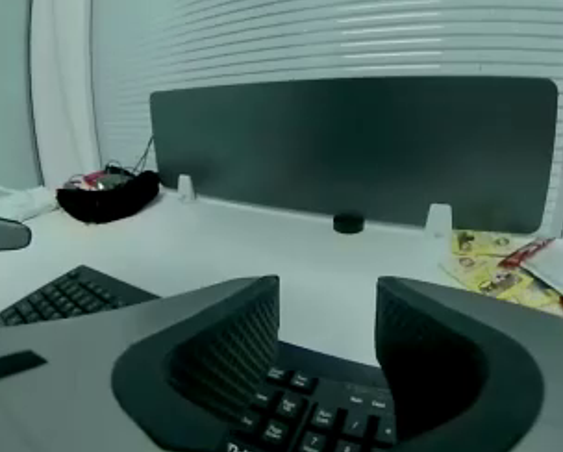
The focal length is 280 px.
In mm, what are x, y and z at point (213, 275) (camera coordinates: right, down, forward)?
(-92, 68, 401)

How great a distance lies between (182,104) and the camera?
1.843ft

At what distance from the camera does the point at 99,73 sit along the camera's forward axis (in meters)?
0.745

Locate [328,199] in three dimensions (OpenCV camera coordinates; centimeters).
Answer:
(8.0, -4.4, 47.7)

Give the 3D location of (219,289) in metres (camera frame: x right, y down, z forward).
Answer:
(-0.020, 0.021, 0.095)

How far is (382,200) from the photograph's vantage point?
0.428m

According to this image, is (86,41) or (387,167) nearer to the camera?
(387,167)

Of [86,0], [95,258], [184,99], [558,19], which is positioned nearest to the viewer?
[558,19]

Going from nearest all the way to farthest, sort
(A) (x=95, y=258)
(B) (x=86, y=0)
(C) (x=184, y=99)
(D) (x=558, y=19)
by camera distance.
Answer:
(D) (x=558, y=19) → (A) (x=95, y=258) → (C) (x=184, y=99) → (B) (x=86, y=0)

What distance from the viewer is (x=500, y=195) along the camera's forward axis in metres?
0.331

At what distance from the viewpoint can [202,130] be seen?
0.559 m

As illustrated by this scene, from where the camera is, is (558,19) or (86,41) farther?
(86,41)

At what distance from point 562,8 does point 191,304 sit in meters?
0.528

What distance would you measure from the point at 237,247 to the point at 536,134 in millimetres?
471

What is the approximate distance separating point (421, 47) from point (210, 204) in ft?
1.681

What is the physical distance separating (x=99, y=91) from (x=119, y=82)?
135mm

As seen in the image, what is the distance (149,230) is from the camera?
0.530 meters

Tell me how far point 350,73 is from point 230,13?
0.943ft

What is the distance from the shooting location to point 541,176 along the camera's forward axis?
0.950 ft

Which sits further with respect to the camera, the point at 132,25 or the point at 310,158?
the point at 132,25

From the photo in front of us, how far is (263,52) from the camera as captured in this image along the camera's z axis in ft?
1.491

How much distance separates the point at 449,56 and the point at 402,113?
0.386 feet

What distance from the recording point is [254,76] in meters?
0.482
